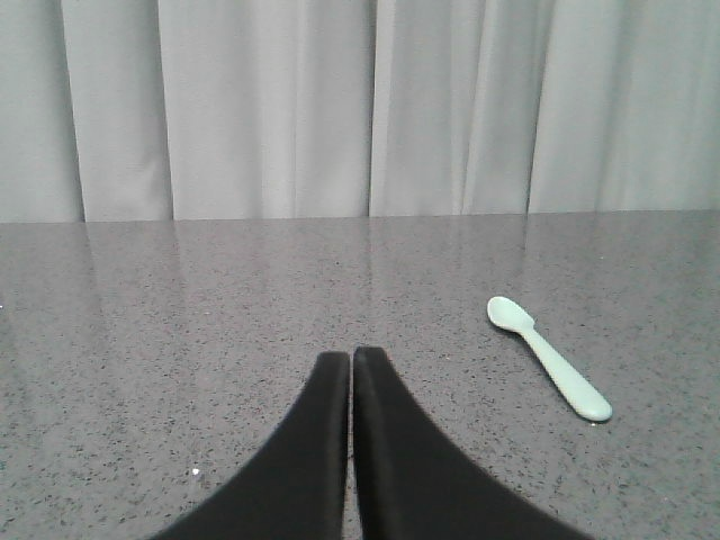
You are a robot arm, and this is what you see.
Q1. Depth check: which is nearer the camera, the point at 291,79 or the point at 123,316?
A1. point at 123,316

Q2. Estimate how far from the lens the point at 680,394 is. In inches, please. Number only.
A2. 14.3

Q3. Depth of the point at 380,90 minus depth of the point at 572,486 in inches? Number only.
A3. 17.8

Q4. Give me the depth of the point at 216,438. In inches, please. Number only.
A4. 12.8

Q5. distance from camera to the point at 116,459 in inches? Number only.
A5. 12.1

